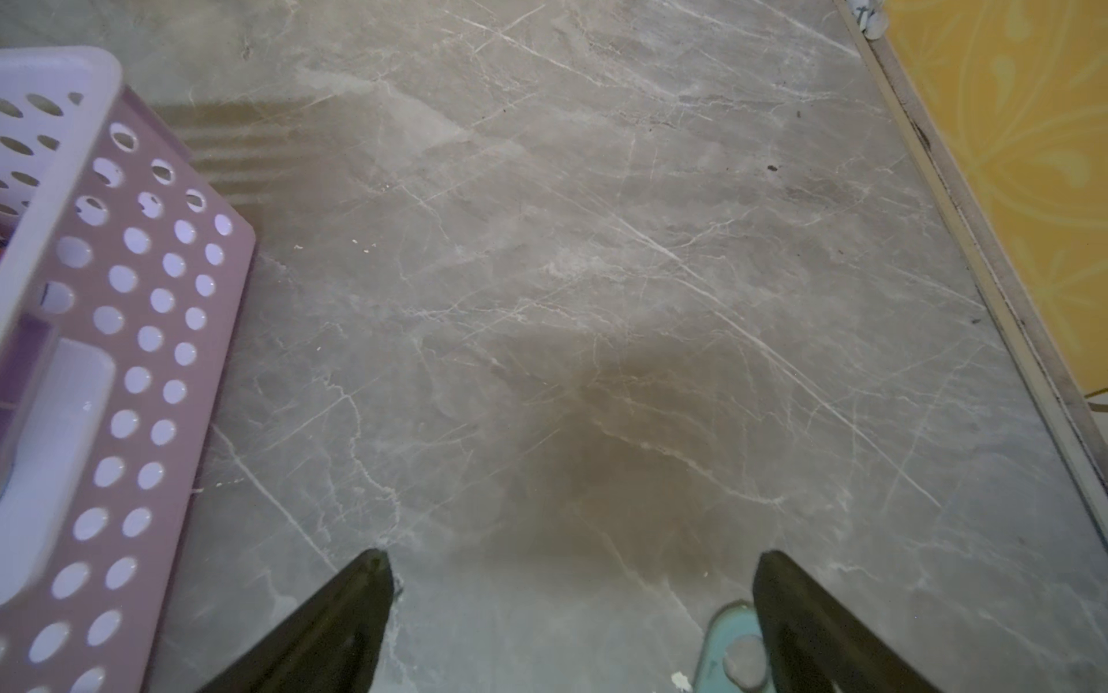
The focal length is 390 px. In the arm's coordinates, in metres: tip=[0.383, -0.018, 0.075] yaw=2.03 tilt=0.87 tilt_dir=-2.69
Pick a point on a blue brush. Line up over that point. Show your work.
Blue brush: at (722, 635)
Spot straight below the gripper: (563, 552)
Error right in the picture ≈ 0.062 m
Error up in the picture ≈ -0.026 m
Picture right, in the arm's axes = (cos(yaw), sin(yaw)) = (cos(2.03), sin(2.03)) = (-0.443, 0.896)
Picture up, in the arm's axes = (-sin(yaw), cos(yaw)) = (-0.896, -0.443)
Move = error right · picture right + error up · picture up = 0.062 · (-0.443, 0.896) + (-0.026) · (-0.896, -0.443) = (-0.004, 0.067) m
New position = tip + move = (0.383, -0.018) + (-0.004, 0.067) = (0.379, 0.049) m
Distance to move = √((-0.004)² + 0.067²) = 0.067 m
Lined up before moving (within 0.02 m)? 0.067 ≥ 0.02, so no
